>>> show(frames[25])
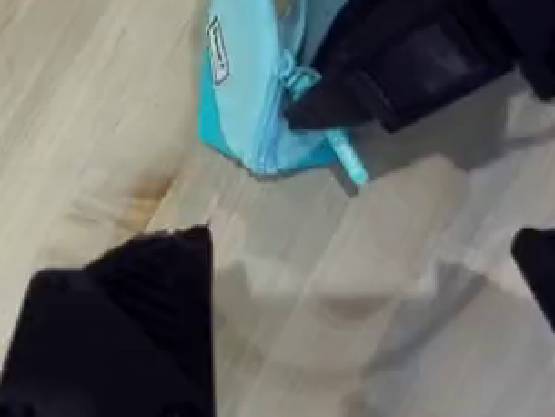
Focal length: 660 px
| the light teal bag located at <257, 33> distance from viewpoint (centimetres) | 29.3 |
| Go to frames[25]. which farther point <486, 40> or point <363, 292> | point <363, 292> |
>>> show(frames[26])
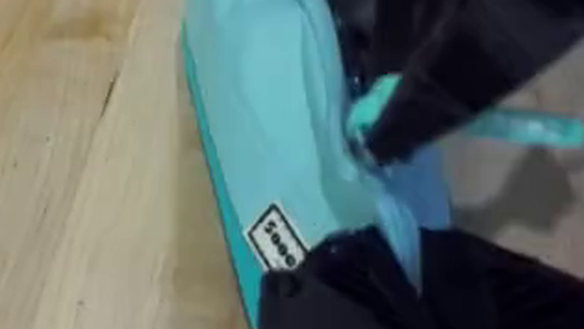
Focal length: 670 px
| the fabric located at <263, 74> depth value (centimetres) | 22.7 |
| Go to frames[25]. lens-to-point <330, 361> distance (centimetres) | 34.5 |
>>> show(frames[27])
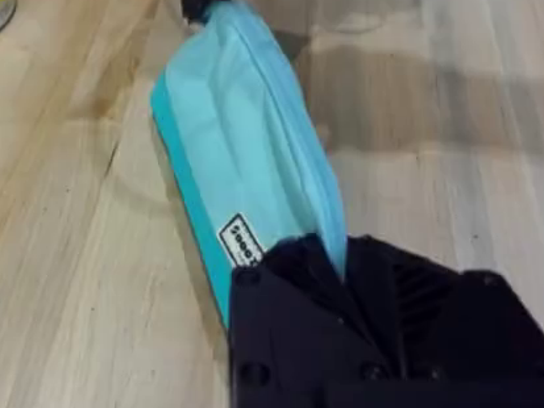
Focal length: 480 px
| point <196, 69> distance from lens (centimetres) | 25.3 |
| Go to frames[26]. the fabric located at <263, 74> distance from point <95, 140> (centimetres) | 13.0 |
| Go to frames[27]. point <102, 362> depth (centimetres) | 25.5 |
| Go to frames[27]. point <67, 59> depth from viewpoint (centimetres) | 38.1 |
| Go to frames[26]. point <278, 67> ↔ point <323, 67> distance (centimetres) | 1.8 |
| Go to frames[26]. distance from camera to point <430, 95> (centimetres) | 15.7 |
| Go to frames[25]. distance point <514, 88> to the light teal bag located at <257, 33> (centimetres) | 15.8 |
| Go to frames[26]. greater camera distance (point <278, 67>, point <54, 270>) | point <54, 270> |
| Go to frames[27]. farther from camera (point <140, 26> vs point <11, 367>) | point <140, 26> |
